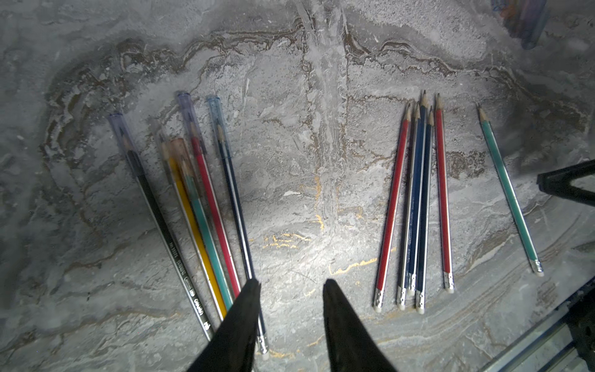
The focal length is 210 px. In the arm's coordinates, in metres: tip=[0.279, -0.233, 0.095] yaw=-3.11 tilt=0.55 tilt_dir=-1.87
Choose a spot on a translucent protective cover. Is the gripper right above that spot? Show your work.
Translucent protective cover: pixel (186, 111)
Going straight down, the gripper lands at: (273, 243)
Offset right in the picture ≈ -0.070 m
Offset up in the picture ≈ 0.102 m
Picture right, in the arm's axes = (cos(yaw), sin(yaw)) = (cos(-3.11), sin(-3.11)) = (-1.000, -0.032)
Picture up, in the arm's axes = (-sin(yaw), cos(yaw)) = (0.032, -1.000)
Move = offset right * picture right + offset up * picture up = -0.070 * (-1.000, -0.032) + 0.102 * (0.032, -1.000) = (0.073, -0.100) m
Goal = tip + move = (0.279, -0.233) + (0.073, -0.100) = (0.352, -0.333) m
Length of the move = sqrt(0.073^2 + (-0.100)^2) = 0.124 m
Lined up (within 0.02 m)? 0.124 >= 0.02, so no
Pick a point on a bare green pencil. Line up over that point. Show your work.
Bare green pencil: pixel (508, 193)
Going straight down, the gripper lands at: (273, 243)
Offset right in the picture ≈ 0.247 m
Offset up in the picture ≈ 0.038 m
Picture right, in the arm's axes = (cos(yaw), sin(yaw)) = (cos(-3.11), sin(-3.11)) = (-1.000, -0.032)
Picture up, in the arm's axes = (-sin(yaw), cos(yaw)) = (0.032, -1.000)
Move = offset right * picture right + offset up * picture up = 0.247 * (-1.000, -0.032) + 0.038 * (0.032, -1.000) = (-0.246, -0.046) m
Goal = tip + move = (0.279, -0.233) + (-0.246, -0.046) = (0.033, -0.279) m
Length of the move = sqrt((-0.246)^2 + (-0.046)^2) = 0.250 m
Already lined up (within 0.02 m)? 0.250 >= 0.02, so no
